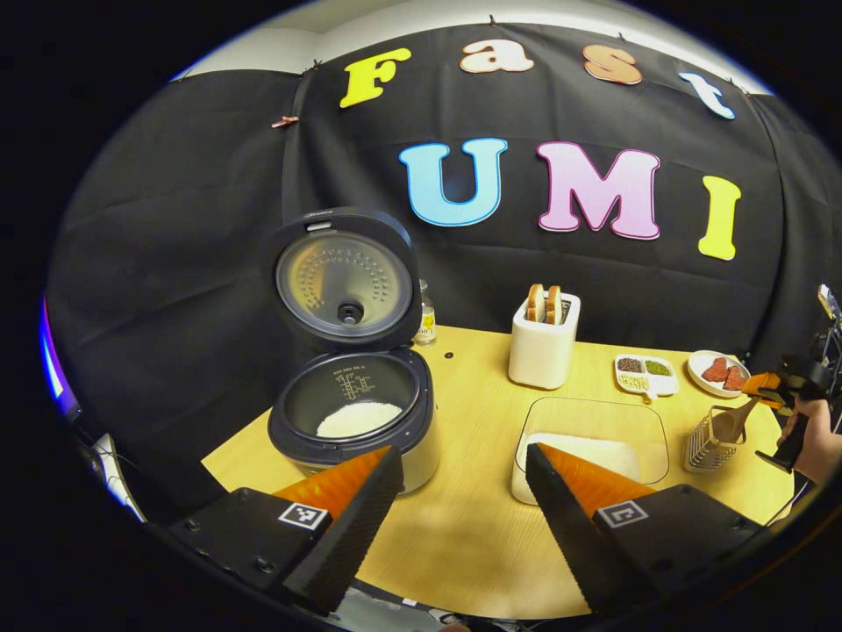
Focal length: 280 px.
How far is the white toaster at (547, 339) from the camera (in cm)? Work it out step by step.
Real size ≈ 12.6 cm
Edge pixels: (511, 333), (574, 344)
Size in the image = √((574 - 511)² + (344 - 333)²) = 64 px
Depth = focal length · real size / size in the image = 280 · 12.6 / 64 = 55.1 cm
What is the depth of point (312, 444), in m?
0.27
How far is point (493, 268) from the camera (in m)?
0.80
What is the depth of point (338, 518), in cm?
6.6
